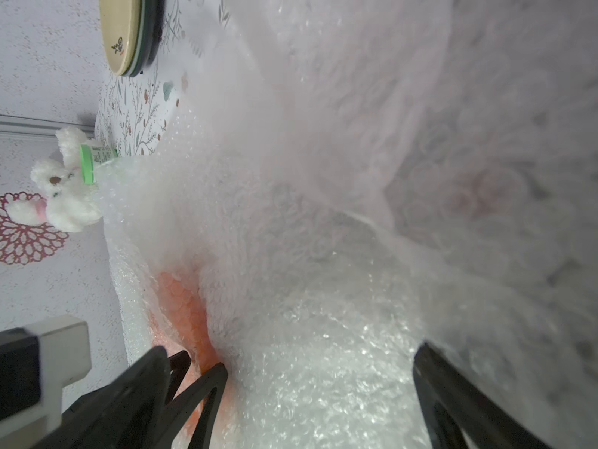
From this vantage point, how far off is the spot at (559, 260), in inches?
2.8 inches.
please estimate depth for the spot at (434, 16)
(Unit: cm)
8.4 centimetres.
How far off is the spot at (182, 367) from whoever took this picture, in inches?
8.3 inches.
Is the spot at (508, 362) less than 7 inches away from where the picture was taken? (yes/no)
Yes.
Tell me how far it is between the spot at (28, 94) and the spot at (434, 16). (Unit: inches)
32.9 inches.
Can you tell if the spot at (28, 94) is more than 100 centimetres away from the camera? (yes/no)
No.
